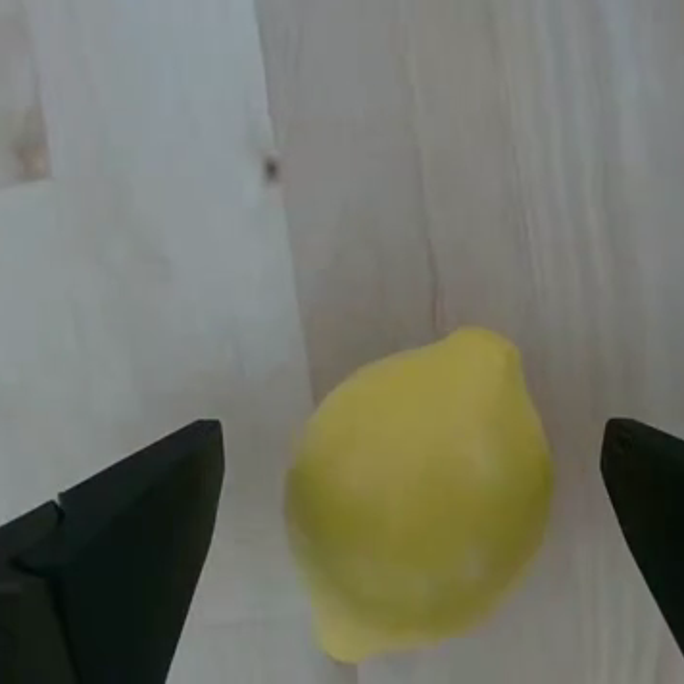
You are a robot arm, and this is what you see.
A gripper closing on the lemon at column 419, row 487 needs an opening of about 4.2 cm.
